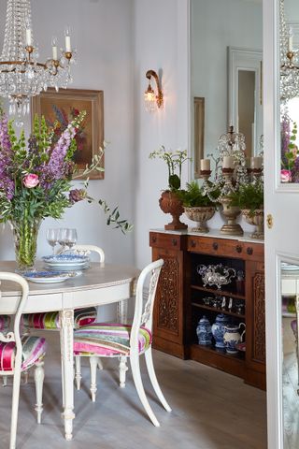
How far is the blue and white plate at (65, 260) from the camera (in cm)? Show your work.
Edge pixels: (42, 260), (89, 260)
Actual span: about 26.2 cm
Span in pixels = 89 - 42 = 47 px
Focal length: about 690 px
Distance = focal length * actual span / span in pixels = 690 * 26.2 / 47 = 384.6 cm
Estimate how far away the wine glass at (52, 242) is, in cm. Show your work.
Edge pixels: (54, 228), (52, 253)
Actual span: about 14.4 cm
Span in pixels = sqrt((54 - 52)^2 + (253 - 228)^2) = 25 px
Distance = focal length * actual span / span in pixels = 690 * 14.4 / 25 = 397.4 cm
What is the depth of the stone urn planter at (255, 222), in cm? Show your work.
Edge pixels: (256, 209), (256, 239)
Actual span: about 18.7 cm
Span in pixels = 239 - 209 = 30 px
Distance = focal length * actual span / span in pixels = 690 * 18.7 / 30 = 430.1 cm
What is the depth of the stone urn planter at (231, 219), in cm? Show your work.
Edge pixels: (227, 197), (228, 235)
Actual span: about 25.7 cm
Span in pixels = sqrt((228 - 227)^2 + (235 - 197)^2) = 38 px
Distance = focal length * actual span / span in pixels = 690 * 25.7 / 38 = 466.7 cm
